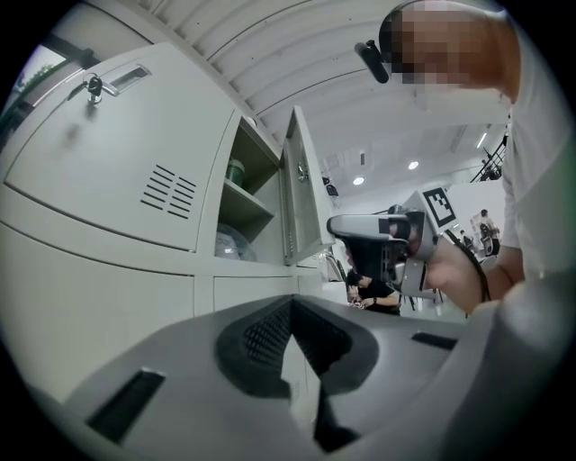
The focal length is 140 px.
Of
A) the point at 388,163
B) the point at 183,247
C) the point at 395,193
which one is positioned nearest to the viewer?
the point at 183,247

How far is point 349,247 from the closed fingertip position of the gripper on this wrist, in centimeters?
13.7

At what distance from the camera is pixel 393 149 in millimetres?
3668

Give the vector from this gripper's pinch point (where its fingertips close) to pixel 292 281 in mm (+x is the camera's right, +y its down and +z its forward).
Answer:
(2, 96, 270)

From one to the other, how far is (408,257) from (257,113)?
5.514 feet

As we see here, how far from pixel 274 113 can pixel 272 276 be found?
1.603 metres

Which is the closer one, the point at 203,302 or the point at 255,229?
the point at 203,302

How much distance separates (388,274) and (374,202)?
266.81 inches

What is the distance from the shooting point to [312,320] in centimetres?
7.8

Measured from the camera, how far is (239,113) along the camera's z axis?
0.325 meters

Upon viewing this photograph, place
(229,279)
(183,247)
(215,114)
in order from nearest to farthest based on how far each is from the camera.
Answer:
(183,247) < (229,279) < (215,114)

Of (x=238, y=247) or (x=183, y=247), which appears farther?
(x=238, y=247)

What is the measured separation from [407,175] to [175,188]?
24.490 ft

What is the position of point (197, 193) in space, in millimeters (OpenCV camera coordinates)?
(-143, -57, 183)

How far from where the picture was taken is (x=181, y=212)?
156 mm

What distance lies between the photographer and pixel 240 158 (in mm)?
470

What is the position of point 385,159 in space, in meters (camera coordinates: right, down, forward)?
(3.576, -2.617, 4.112)

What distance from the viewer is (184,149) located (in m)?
0.167

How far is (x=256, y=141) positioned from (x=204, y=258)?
44.0cm

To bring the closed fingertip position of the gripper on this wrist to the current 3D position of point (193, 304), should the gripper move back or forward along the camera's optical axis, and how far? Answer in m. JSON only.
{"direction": "forward", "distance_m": 0.030}

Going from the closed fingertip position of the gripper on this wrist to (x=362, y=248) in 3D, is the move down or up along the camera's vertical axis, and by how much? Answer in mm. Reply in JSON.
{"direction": "up", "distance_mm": 24}

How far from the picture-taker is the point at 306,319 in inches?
3.31

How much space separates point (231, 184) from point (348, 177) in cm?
578.9

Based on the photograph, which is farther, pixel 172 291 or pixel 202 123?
pixel 202 123

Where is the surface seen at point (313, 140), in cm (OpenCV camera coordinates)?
(28.0, -104.0, 140.6)

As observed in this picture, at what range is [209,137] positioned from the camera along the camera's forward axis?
21.6 centimetres

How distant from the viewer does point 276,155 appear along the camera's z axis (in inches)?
20.07
